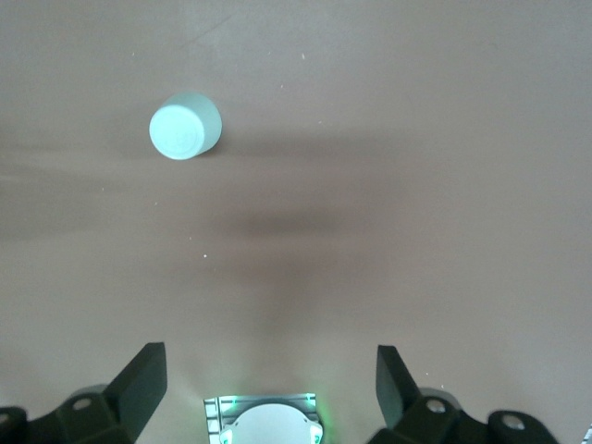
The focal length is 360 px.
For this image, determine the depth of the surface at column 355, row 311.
About 575 millimeters.
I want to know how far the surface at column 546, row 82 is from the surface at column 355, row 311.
About 411 millimeters.
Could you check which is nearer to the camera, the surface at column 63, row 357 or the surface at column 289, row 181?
The surface at column 289, row 181.
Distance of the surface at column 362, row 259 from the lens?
About 539 millimeters.
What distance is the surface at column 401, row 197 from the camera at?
About 503 millimeters.
